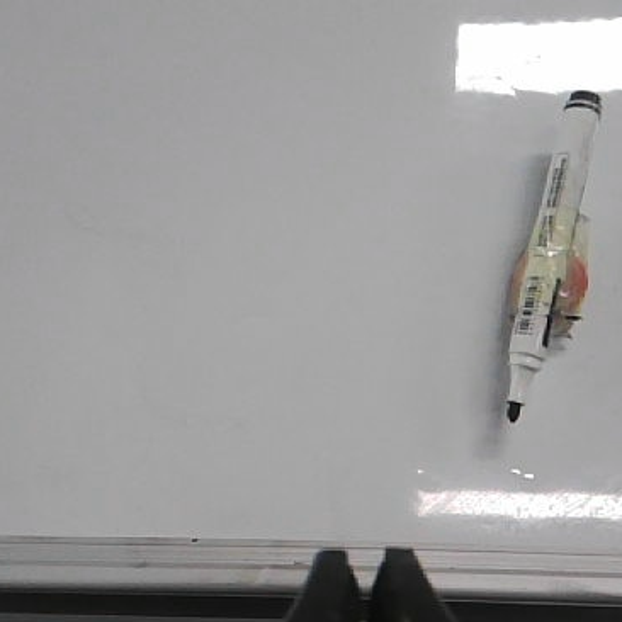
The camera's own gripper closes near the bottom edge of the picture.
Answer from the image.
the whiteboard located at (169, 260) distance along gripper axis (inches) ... 9.8
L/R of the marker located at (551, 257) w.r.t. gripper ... right
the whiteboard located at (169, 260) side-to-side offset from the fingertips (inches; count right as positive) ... -3.1
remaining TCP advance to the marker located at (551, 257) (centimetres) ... 22.1
